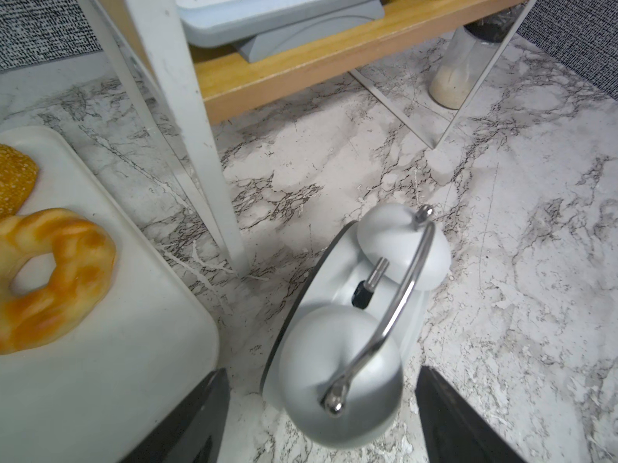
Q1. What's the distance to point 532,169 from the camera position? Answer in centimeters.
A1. Approximately 32.3 cm.

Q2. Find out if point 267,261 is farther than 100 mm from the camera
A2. yep

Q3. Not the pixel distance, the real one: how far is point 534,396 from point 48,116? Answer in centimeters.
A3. They're about 52.0 cm apart.

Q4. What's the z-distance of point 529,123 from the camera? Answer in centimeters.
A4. 36.4 cm or so.

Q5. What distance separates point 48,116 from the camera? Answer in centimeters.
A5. Approximately 28.0 cm.

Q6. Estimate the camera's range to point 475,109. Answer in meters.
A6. 0.365 m from the camera.

